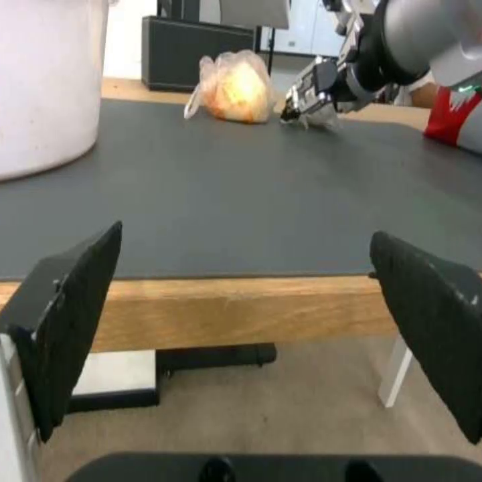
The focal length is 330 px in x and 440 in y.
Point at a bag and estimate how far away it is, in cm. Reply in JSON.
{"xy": [234, 89], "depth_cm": 41.9}
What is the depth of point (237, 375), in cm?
119.9
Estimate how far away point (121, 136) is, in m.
0.320
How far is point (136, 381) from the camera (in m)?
1.062
